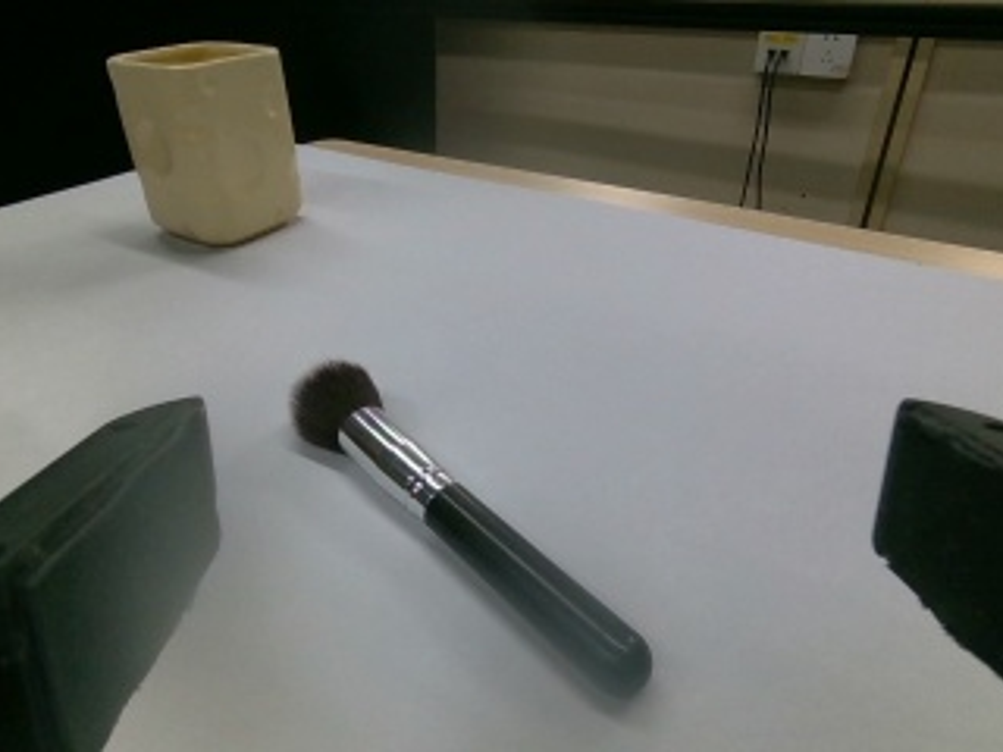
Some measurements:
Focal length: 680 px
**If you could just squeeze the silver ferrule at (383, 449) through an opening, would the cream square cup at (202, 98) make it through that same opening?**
no

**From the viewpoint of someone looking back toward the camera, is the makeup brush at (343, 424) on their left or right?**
right

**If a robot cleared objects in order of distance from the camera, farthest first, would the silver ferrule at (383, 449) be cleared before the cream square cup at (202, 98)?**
no

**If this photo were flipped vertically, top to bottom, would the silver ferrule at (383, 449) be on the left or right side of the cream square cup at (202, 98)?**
right

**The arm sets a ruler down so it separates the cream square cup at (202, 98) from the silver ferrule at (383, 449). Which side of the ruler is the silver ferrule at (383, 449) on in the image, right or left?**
right

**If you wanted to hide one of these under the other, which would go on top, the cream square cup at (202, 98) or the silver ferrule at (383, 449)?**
the cream square cup

